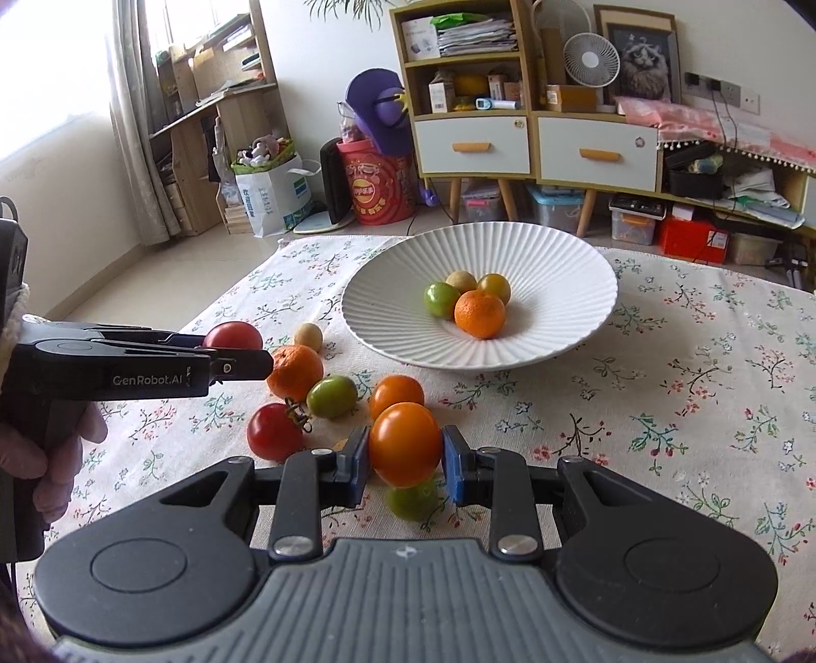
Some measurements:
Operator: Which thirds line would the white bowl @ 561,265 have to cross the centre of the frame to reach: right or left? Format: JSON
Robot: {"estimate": "left"}
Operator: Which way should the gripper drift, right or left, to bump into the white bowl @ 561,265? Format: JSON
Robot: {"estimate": "right"}
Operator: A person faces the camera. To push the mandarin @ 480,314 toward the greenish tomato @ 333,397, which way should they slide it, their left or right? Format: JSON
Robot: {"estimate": "right"}
